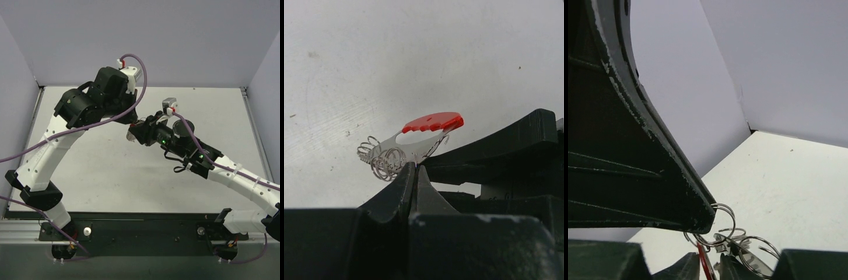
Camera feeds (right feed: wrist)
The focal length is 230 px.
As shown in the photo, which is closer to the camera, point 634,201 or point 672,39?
point 634,201

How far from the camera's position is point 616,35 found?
74 millimetres

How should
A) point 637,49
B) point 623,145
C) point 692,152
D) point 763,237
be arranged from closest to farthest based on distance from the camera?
point 623,145, point 763,237, point 637,49, point 692,152

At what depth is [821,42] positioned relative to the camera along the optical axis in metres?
0.505

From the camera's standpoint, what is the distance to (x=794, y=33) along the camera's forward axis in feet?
1.760

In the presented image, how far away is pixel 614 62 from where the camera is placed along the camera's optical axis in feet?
0.244

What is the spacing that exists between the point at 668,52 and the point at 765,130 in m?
0.432

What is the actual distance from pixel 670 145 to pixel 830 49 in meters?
0.541

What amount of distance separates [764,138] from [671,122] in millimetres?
307

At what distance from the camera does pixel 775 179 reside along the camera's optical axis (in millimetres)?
590

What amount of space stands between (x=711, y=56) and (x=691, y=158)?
1.104 ft

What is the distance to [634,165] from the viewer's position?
87 mm

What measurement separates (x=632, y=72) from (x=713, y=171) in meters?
0.664

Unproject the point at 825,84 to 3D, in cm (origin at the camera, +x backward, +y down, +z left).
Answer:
(-55.9, -13.6, -28.8)

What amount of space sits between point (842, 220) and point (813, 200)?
69 millimetres

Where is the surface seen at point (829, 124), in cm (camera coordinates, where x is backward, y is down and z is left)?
(-61.5, -4.3, -32.9)

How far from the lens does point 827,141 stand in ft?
2.132

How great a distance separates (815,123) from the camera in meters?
0.649

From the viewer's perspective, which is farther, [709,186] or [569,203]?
[709,186]

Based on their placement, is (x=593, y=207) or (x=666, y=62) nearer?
(x=593, y=207)

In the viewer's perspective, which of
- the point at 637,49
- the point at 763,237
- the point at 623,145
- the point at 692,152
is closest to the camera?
the point at 623,145

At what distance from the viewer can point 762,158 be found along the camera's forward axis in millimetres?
677

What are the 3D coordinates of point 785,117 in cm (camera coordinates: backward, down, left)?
(-72.2, -7.3, -24.6)
